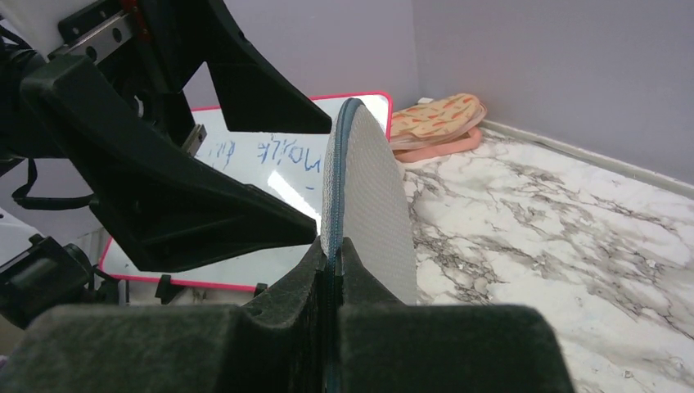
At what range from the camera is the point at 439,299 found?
1.341 feet

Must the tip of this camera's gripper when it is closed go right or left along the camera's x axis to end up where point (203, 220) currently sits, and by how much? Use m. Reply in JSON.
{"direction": "left", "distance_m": 0.060}

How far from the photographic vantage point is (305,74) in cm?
75.8

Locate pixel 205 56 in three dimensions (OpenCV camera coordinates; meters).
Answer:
(-0.088, -0.087, 0.214)

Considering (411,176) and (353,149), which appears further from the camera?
(411,176)

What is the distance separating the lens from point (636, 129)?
523 mm

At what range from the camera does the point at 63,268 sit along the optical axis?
1.310 ft

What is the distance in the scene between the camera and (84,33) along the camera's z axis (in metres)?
0.142

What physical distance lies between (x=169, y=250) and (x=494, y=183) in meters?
0.511

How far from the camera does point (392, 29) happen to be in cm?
81.5

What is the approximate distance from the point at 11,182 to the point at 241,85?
61.7cm

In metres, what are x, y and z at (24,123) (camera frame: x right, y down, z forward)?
(-0.145, -0.034, 0.157)

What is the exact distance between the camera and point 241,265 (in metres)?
0.453

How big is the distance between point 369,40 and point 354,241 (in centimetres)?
75.1

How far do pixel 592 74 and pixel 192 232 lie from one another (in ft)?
2.039

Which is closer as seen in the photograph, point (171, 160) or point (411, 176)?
point (171, 160)

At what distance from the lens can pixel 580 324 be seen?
35.0 centimetres

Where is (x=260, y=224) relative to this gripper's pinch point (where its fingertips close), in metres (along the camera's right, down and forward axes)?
(-0.035, -0.006, 0.019)

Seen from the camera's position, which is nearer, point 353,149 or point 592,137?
point 353,149

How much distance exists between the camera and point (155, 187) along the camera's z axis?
151 millimetres

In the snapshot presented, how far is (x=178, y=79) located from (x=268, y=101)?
0.057 metres

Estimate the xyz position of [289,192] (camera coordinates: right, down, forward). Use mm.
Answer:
(-82, -8, 482)

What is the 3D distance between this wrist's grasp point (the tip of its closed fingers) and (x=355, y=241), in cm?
0.9

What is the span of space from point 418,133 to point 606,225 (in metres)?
0.360

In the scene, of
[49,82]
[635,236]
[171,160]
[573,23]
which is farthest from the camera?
[573,23]

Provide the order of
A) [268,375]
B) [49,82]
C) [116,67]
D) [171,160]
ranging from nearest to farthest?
[268,375], [49,82], [171,160], [116,67]

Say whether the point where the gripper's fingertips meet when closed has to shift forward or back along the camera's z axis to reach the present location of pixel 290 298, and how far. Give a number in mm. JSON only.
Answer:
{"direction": "back", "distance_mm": 66}
